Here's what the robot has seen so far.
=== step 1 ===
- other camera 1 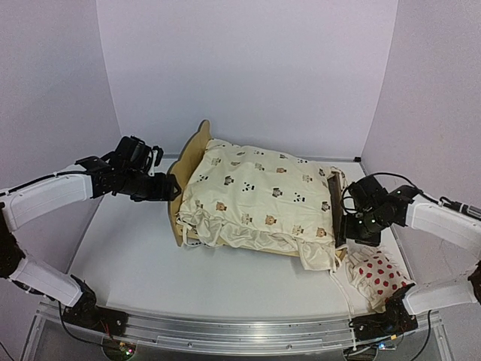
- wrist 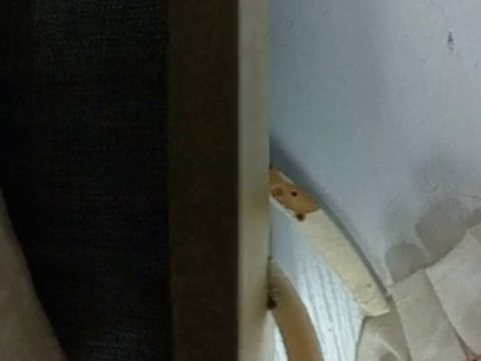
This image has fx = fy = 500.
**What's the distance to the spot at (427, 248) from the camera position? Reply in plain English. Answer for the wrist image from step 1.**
6.8 inches from the camera.

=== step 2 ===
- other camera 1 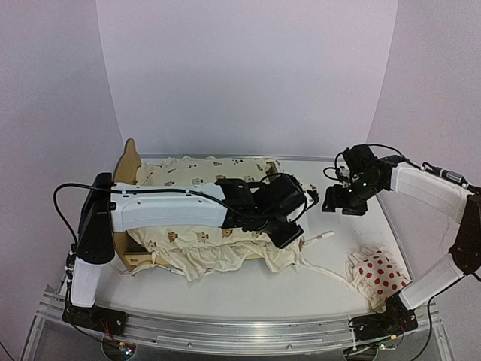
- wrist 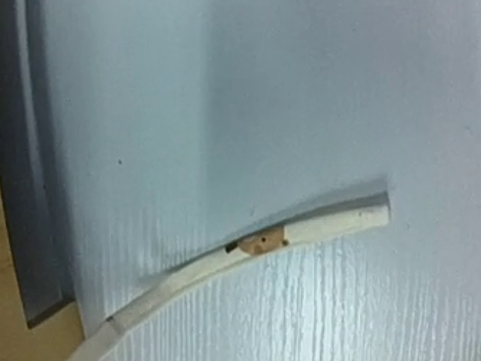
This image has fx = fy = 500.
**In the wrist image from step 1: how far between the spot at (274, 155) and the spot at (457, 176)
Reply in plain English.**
2.7 inches

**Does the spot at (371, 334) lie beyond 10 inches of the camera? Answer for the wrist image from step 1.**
Nope

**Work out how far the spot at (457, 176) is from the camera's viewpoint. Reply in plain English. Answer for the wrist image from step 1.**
6.7 inches from the camera.

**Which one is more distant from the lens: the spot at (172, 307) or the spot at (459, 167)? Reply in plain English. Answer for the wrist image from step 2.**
The spot at (172, 307) is further.

